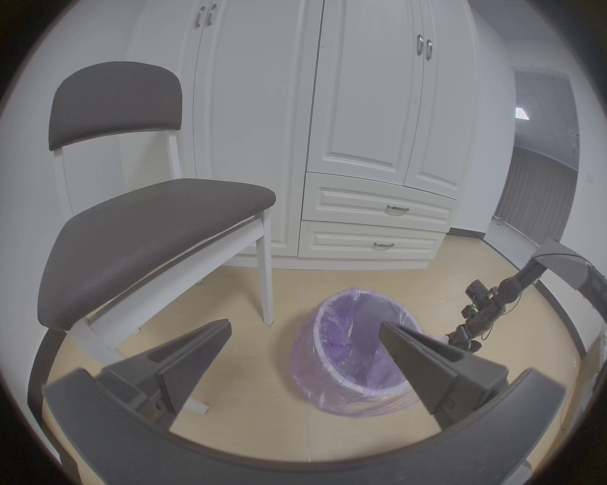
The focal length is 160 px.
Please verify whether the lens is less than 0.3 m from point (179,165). nope
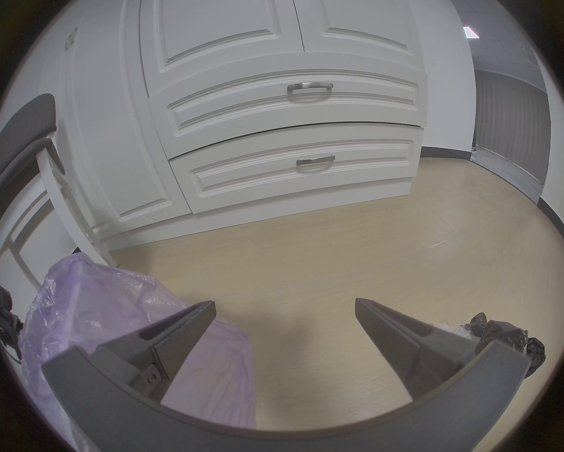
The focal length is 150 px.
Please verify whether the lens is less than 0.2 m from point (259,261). nope
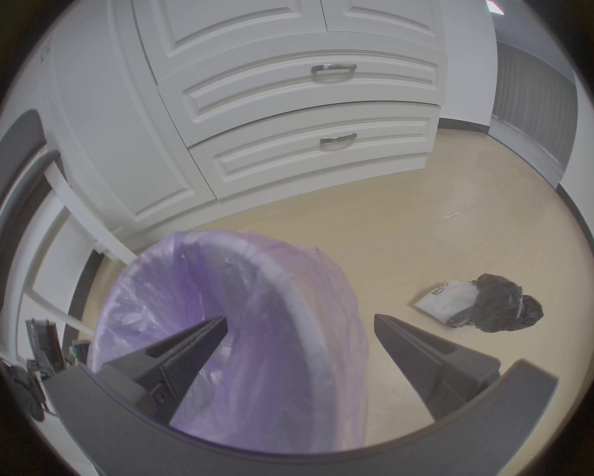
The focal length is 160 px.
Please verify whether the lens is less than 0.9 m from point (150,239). yep
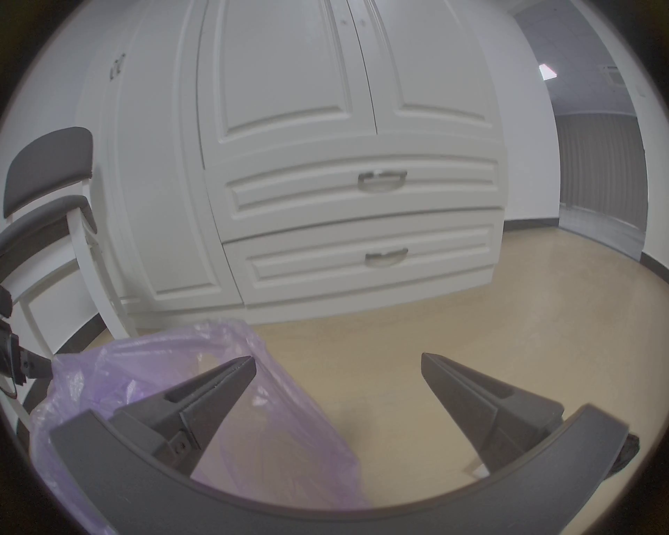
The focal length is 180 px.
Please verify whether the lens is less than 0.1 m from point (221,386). yep
